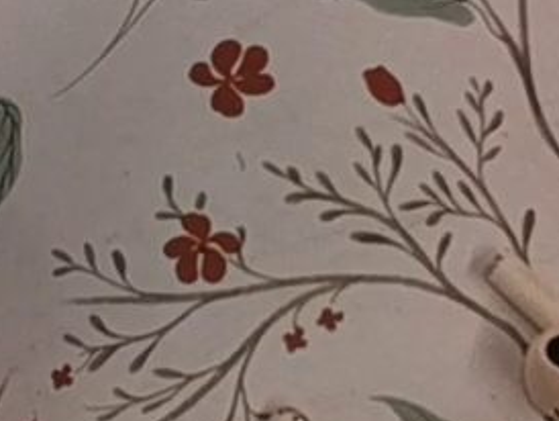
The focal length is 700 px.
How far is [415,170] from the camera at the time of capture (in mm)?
123

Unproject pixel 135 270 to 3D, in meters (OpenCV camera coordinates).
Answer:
(-0.025, 0.011, 0.118)

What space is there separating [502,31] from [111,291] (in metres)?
0.092

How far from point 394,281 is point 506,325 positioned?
20 millimetres

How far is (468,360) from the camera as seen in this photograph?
0.109 meters

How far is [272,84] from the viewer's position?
13.2cm

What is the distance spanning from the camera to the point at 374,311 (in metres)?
0.113

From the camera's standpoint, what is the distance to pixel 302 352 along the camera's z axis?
11.1 cm

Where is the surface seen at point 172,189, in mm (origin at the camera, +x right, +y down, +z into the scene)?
(-19, -4, 124)

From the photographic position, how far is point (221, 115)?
0.130 metres

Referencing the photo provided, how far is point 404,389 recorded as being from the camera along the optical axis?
0.108 m

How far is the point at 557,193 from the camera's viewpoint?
12.0cm

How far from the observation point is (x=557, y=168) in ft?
0.401

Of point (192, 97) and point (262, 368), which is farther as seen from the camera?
point (192, 97)

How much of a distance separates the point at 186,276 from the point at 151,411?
0.93 inches

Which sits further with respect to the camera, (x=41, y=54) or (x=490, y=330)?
(x=41, y=54)

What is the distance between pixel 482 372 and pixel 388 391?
16 millimetres

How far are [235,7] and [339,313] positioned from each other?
0.221ft

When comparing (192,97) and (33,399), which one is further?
(192,97)

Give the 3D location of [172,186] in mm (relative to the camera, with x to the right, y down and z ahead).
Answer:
(-19, -4, 124)

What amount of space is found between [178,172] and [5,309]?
4.0cm
